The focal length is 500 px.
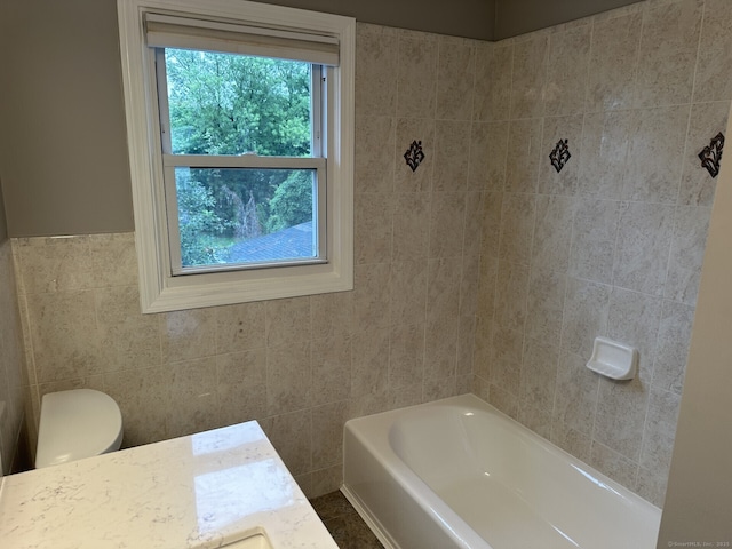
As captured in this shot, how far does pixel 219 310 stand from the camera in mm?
2008

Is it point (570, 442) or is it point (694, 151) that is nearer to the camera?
point (694, 151)

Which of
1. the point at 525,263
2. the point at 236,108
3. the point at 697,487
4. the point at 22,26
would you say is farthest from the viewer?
the point at 525,263

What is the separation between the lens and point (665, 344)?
5.75 ft

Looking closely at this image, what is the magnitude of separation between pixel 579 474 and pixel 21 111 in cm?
246

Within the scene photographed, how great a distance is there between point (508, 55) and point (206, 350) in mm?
1873

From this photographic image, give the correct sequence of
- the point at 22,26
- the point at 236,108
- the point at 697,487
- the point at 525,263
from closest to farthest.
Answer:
the point at 697,487 → the point at 22,26 → the point at 236,108 → the point at 525,263

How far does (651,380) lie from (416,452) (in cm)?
111

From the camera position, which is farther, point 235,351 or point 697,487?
point 235,351

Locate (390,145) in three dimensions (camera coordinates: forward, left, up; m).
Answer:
(2.21, -0.11, 0.57)

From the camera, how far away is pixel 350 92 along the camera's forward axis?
2.07 m

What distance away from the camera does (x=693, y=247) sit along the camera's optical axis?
64.6 inches

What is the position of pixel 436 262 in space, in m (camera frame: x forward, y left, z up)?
(2.44, -0.35, 0.06)

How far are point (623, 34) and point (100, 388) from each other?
232 centimetres

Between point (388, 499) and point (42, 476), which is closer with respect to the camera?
point (42, 476)

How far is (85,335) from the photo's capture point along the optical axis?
1.79 m

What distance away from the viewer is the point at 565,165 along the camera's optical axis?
2059mm

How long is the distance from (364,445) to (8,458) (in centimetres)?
135

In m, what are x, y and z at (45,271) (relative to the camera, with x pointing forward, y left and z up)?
(1.69, 1.09, 0.01)

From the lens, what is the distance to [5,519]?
104cm

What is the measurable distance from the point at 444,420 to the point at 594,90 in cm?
164

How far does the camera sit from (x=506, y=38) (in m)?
2.29

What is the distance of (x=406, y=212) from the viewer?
2.31 metres
